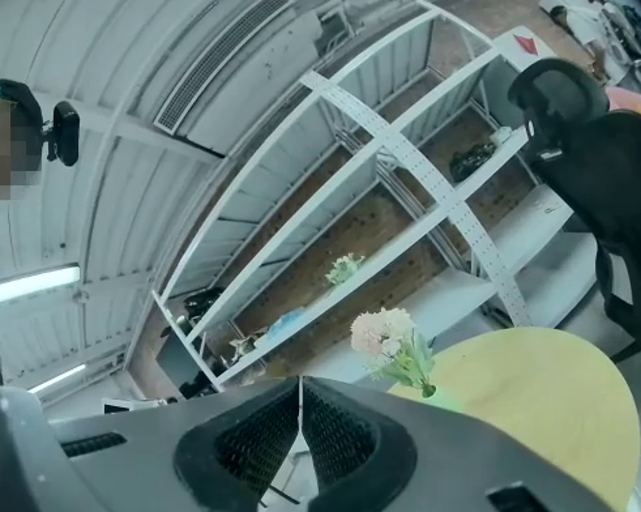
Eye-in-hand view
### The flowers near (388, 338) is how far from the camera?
0.9 ft

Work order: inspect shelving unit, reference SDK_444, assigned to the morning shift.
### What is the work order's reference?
SDK_444

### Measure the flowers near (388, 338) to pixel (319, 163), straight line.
5.1 ft

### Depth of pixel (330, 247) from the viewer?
5.4 ft

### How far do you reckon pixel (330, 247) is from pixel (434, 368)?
4.1 ft

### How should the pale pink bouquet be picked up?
Gently, avoiding crushing the petals

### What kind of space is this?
A room with metal shelving

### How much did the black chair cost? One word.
Unknown

